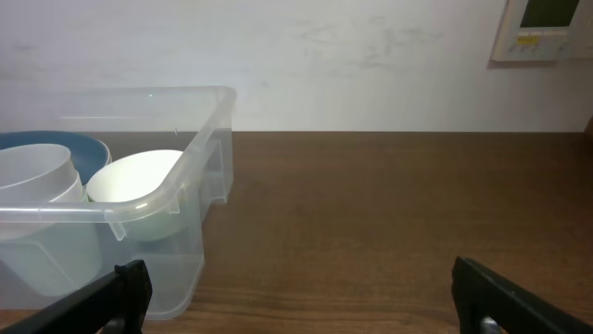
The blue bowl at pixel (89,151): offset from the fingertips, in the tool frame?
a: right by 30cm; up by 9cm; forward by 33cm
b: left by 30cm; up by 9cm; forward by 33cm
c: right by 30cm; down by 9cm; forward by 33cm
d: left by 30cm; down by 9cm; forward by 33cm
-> d
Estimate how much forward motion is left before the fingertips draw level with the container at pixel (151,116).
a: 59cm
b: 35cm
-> b
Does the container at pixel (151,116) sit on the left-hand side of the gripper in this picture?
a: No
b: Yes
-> b
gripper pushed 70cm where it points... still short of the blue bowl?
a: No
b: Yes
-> a
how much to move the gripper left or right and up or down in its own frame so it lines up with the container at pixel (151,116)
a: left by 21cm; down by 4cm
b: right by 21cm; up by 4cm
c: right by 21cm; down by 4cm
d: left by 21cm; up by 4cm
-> a
